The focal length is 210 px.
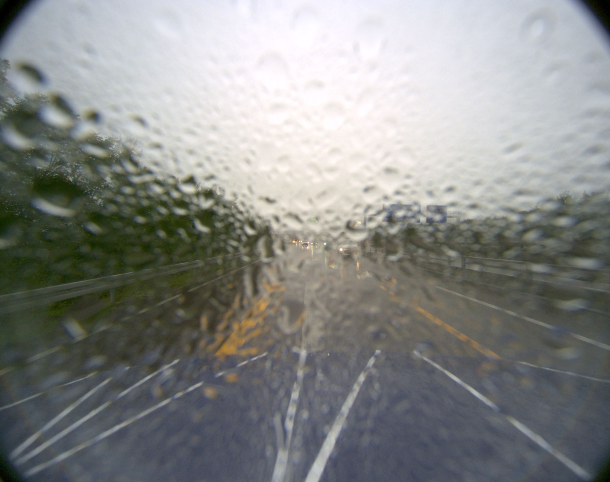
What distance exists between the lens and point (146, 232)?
11595 mm

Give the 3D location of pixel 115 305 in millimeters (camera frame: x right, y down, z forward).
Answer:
(-5200, 1689, 5851)

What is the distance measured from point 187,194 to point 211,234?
4381 mm

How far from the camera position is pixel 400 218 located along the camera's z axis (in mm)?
50917

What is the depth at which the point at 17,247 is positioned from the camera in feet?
23.4

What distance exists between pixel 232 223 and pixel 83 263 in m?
16.6

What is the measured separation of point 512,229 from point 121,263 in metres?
54.9

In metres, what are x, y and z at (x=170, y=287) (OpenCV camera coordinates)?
(-5.01, 1.64, 7.93)

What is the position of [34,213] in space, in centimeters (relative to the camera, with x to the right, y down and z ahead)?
(-942, -102, 741)

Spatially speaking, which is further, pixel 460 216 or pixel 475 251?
pixel 460 216

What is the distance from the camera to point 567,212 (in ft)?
107

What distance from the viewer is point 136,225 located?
10.8 m

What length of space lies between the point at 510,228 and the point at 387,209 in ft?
72.7

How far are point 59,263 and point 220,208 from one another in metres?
16.7

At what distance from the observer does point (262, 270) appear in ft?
39.5

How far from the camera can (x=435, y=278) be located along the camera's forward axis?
29.0 feet

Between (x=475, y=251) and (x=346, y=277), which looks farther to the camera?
(x=475, y=251)

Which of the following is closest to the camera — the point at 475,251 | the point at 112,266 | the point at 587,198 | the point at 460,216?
the point at 112,266

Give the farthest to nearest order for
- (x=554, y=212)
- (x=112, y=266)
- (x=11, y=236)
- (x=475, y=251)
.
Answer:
(x=554, y=212) > (x=475, y=251) > (x=112, y=266) > (x=11, y=236)

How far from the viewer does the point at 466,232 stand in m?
49.9

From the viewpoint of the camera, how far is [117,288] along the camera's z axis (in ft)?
18.0

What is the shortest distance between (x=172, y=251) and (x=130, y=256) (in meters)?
3.09
